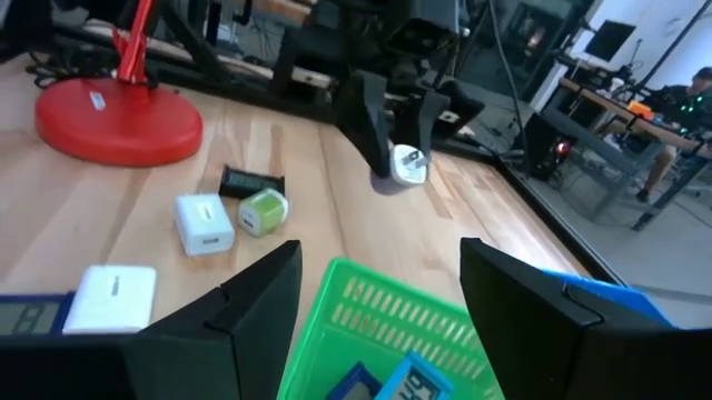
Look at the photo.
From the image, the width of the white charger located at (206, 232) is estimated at 4 centimetres.
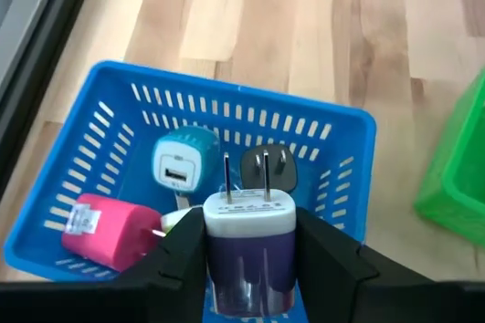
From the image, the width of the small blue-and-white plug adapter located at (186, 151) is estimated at 3 centimetres.
